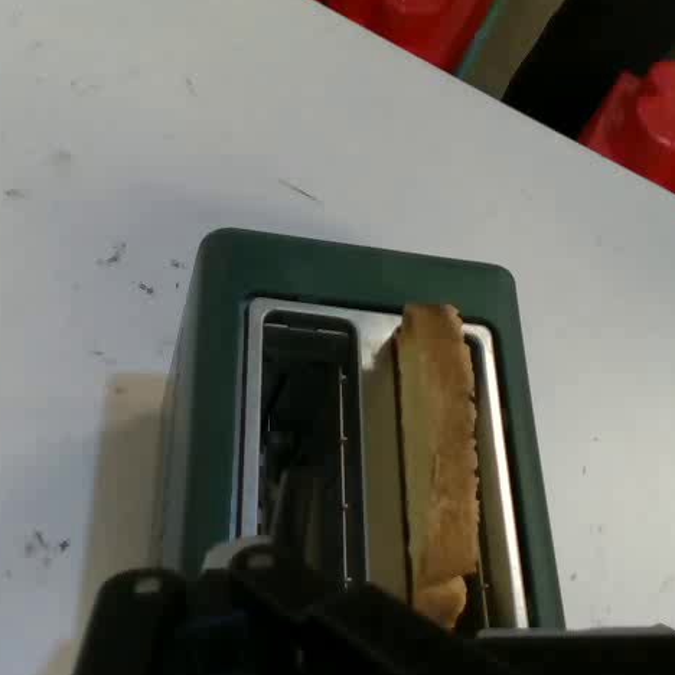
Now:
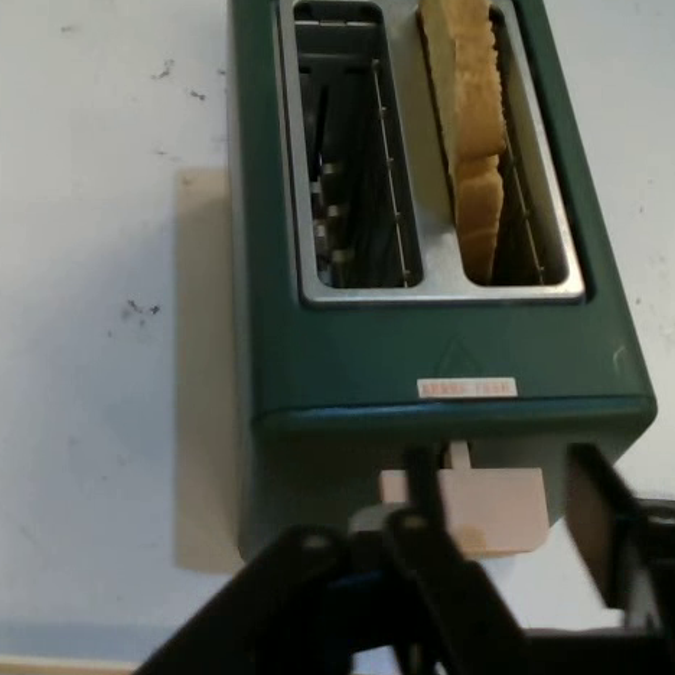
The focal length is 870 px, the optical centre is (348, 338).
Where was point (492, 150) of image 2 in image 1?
[460, 571]
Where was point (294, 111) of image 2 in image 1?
[251, 451]
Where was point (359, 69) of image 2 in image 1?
[323, 363]
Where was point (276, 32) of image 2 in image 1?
[242, 342]
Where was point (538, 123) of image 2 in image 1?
[506, 490]
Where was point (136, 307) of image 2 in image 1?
[42, 542]
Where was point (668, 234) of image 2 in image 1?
[608, 502]
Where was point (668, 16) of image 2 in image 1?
[629, 255]
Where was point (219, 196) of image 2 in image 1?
[155, 410]
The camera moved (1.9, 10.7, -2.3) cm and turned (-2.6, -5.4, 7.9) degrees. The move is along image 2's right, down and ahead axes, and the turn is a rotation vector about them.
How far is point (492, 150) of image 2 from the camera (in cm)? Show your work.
In image 1: (460, 571)
Lens distortion: small
Corrected for the turn = (460, 571) rotated by (2.6, 5.4, -7.9) degrees = (571, 510)
Shift in y = 510 - 150 = 360 px
Pixels from centre = 510 - 338 = 172 px
Depth = (focal length × move down - pixels from centre × move ahead) / shift = (870 × 10.7 - 172 × (-2.3)) / 360 = (9309 - (-395.6)) / 360 = 9704.6 / 360 = 27.0 cm
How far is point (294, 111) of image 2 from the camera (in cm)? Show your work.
In image 1: (251, 451)
Lens distortion: small
Corrected for the turn = (251, 451) rotated by (2.6, 5.4, -7.9) degrees = (347, 417)
Shift in y = 417 - 111 = 306 px
Pixels from centre = 417 - 338 = 79 px
Depth = (focal length × move down - pixels from centre × move ahead) / shift = (870 × 10.7 - 79 × (-2.3)) / 306 = (9309 - (-181.7)) / 306 = 9490.7 / 306 = 31.0 cm
